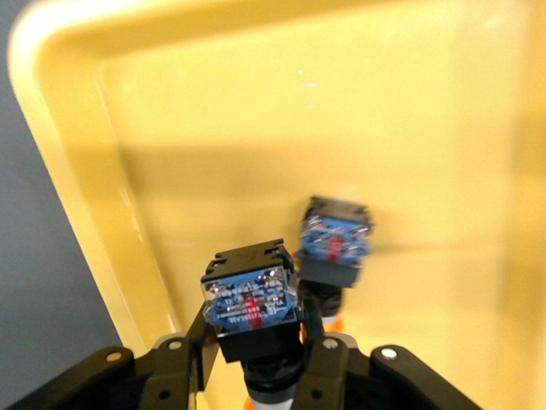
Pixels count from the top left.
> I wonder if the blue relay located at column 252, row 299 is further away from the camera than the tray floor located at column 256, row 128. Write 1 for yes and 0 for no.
0
